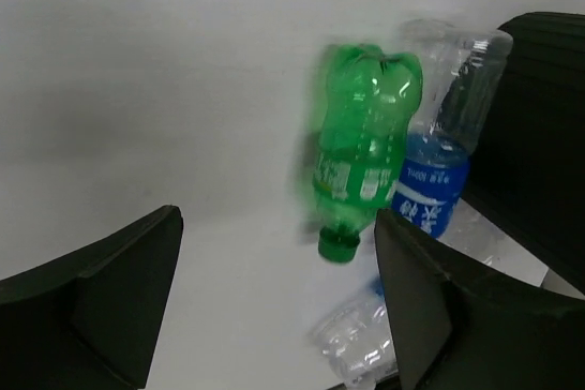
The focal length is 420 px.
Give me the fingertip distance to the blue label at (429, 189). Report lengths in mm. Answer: 195 mm, roughly.
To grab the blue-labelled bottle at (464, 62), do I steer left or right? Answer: Right, no doubt.
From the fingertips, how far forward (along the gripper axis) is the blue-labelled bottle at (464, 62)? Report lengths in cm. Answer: I'd say 15.6 cm.
